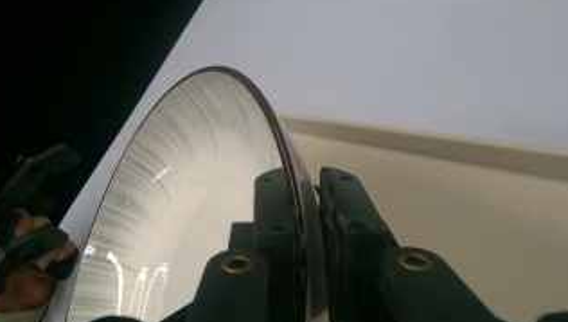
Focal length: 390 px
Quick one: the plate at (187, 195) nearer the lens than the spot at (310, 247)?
no
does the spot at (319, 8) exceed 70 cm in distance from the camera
no
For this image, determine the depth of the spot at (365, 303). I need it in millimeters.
76 mm or so.
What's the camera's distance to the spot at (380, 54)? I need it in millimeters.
I'd say 262 mm.
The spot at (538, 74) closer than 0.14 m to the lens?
no
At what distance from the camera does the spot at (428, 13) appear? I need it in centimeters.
I'd estimate 25.2 cm.
